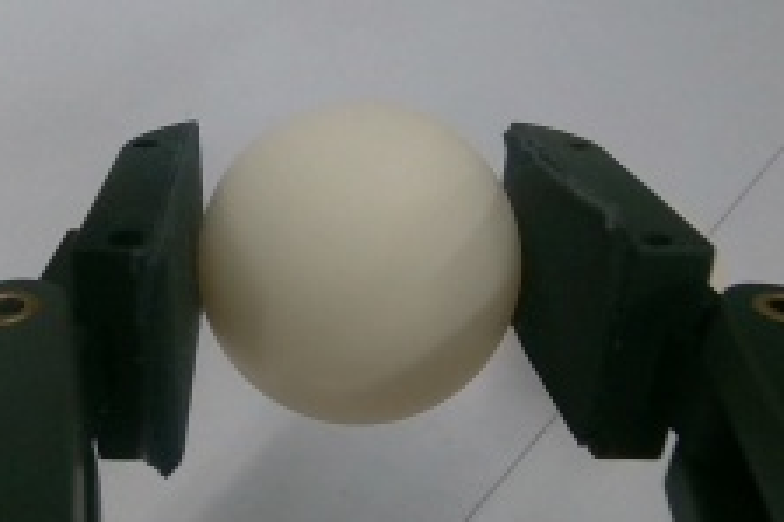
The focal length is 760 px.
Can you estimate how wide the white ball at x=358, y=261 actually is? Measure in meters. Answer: 0.044 m
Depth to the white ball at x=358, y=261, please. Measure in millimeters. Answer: 93 mm
